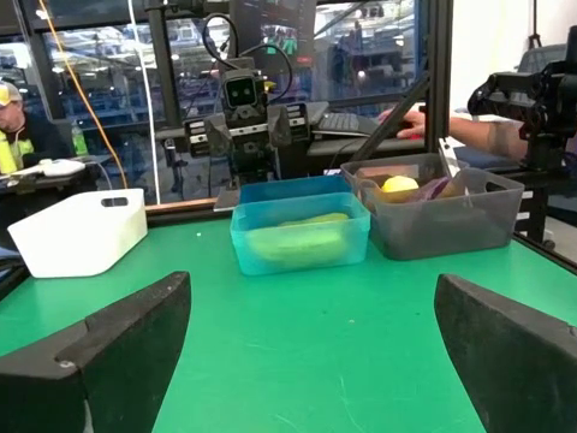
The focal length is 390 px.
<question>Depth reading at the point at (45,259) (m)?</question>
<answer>Roughly 0.59 m.</answer>
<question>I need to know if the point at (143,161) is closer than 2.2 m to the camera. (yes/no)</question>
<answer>No.</answer>
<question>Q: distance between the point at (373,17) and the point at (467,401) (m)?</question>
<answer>Roughly 3.49 m.</answer>
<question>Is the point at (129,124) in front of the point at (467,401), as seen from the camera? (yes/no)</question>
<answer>No.</answer>
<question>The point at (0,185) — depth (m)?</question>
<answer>Roughly 2.17 m.</answer>
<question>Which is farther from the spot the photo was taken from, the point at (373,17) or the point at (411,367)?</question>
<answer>The point at (373,17).</answer>
